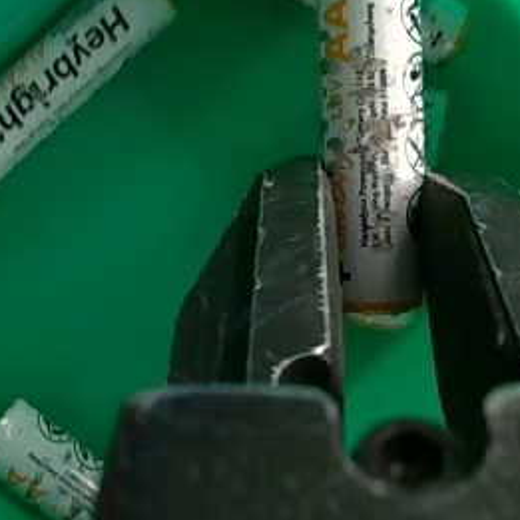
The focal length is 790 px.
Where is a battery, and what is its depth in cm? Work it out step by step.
Pixel: (120, 14)
Opposite edges: (33, 46), (83, 100)
Apparent size = sqrt((83 - 33)^2 + (100 - 46)^2) = 74 px
Physical size: about 1.4 cm
Distance = focal length * physical size / apparent size = 790 * 1.4 / 74 = 14.9 cm
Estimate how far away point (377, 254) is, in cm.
10.2
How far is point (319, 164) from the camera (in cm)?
10.6
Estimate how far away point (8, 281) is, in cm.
16.8
